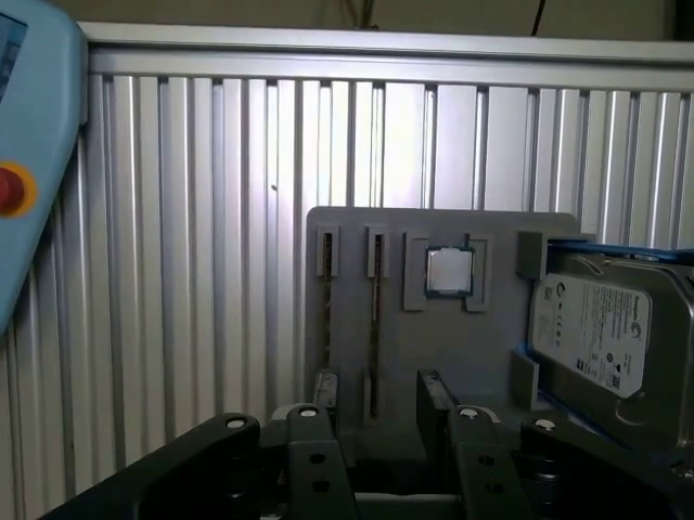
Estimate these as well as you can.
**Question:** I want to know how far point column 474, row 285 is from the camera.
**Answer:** Approx. 0.318 m.

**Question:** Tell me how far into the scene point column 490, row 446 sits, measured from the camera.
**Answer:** Approx. 0.094 m.

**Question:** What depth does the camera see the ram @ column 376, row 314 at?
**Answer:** Approx. 0.323 m.

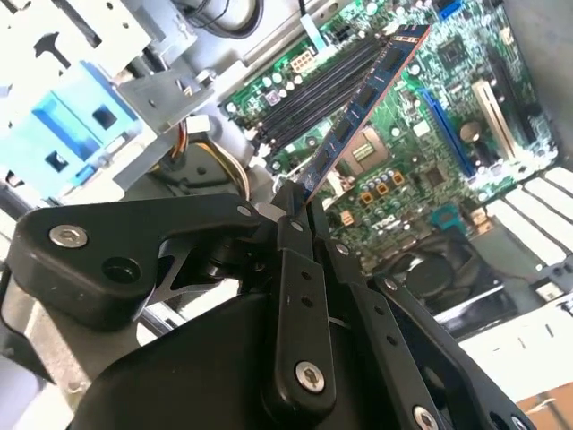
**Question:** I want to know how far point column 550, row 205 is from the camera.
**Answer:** Approx. 0.328 m.

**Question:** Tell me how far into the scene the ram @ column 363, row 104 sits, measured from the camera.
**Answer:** Approx. 0.144 m.

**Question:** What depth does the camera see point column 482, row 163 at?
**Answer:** Approx. 0.355 m.

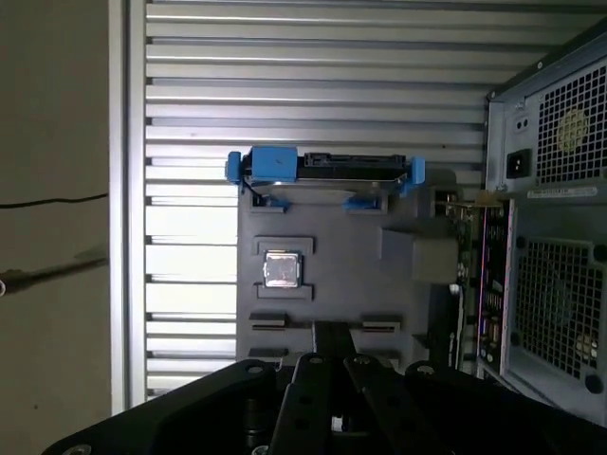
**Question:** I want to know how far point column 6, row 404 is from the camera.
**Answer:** Approx. 1.200 m.

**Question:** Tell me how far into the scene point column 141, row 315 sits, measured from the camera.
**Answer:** Approx. 0.380 m.

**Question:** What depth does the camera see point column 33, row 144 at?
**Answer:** Approx. 1.169 m.

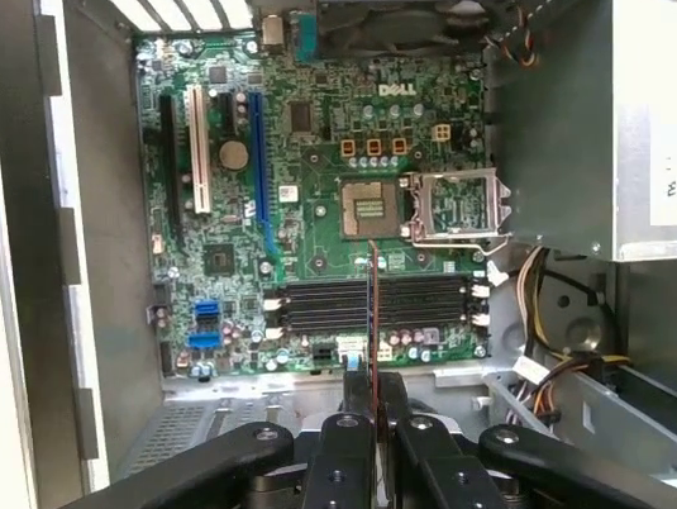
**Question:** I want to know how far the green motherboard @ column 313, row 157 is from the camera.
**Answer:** Approx. 0.358 m.

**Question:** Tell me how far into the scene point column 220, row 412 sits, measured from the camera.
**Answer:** Approx. 0.356 m.

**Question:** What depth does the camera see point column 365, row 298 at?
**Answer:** Approx. 0.363 m.

